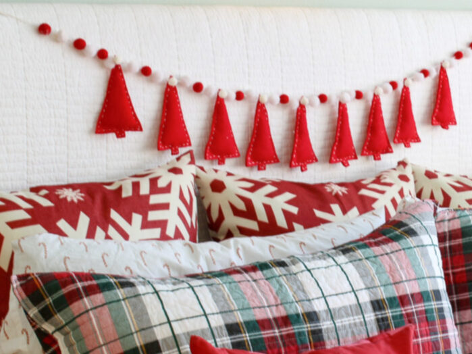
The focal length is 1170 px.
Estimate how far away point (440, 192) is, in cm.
250.3
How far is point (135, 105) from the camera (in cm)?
234.1
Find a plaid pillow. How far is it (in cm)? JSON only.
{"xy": [232, 313], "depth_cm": 190.8}
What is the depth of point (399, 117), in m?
2.62
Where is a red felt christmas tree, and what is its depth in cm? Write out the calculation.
Position in the image: (172, 121)
Edges: (170, 77), (173, 153)
Apparent size = √((173 - 170)² + (153 - 77)²) = 76 px
Physical size ≈ 15.4 cm
Distance from the camera = focal length · physical size / apparent size = 1170 · 15.4 / 76 = 237.1 cm
